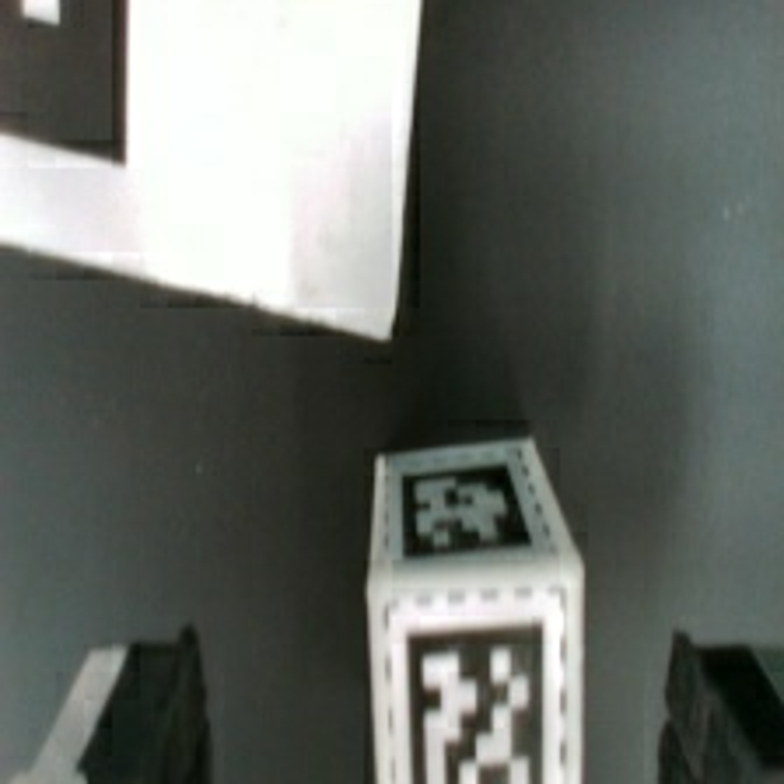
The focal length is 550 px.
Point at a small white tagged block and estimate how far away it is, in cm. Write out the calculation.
Location: (474, 582)
Endpoints: (369, 610), (582, 610)
Span in pixels = 582 - 369 = 213 px
Real span ≈ 3.1 cm
Distance from the camera = focal length × real span / span in pixels = 550 × 3.1 / 213 = 8.0 cm
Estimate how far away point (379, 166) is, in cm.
10.1
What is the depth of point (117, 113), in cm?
10.0
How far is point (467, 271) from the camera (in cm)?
10.3
